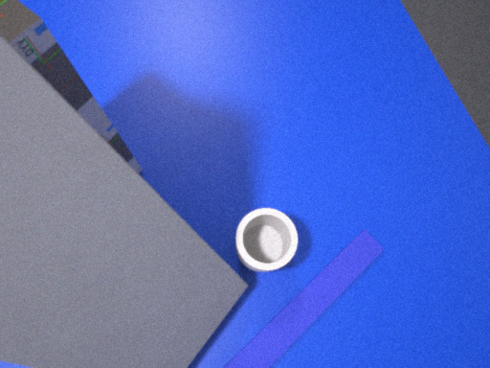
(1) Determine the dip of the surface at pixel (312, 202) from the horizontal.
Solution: around 0°
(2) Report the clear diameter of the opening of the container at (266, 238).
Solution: around 3.3 centimeters
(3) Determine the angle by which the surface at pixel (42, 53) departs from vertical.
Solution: around 0°
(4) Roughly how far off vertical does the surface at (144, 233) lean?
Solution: around 30°
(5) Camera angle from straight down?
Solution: around 18°
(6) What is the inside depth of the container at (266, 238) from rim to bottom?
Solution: around 3.3 centimeters
